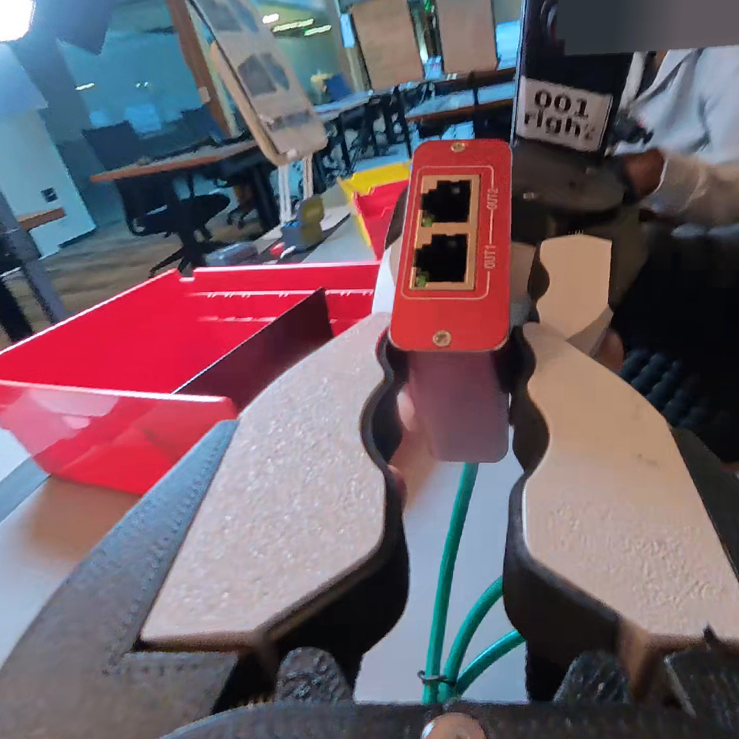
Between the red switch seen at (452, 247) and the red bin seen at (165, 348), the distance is 52 centimeters.
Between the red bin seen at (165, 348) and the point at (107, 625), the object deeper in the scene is the red bin seen at (165, 348).
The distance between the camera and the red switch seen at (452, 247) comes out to 12 centimeters.
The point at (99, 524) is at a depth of 43 centimeters.
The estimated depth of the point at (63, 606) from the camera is 7 centimeters.
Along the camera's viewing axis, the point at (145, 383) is 58 centimeters out.
